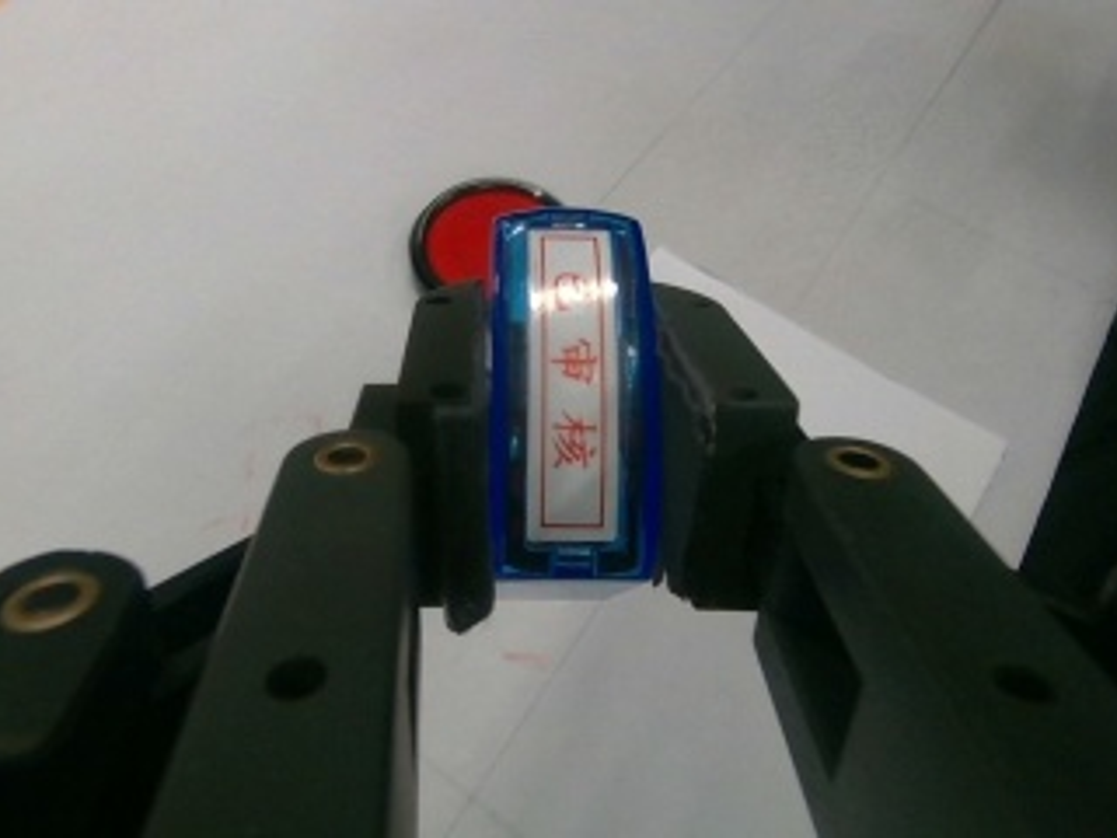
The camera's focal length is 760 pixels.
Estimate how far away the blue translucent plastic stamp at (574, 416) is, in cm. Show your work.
True size ≈ 5.2 cm
Edge pixels: (572, 210), (577, 577)
Size in the image = √((577 - 572)² + (577 - 210)²) = 367 px
Distance from the camera = focal length · true size / size in the image = 760 · 5.2 / 367 = 10.8 cm
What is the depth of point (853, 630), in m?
0.065
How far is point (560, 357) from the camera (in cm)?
10.2
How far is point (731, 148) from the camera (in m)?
0.342
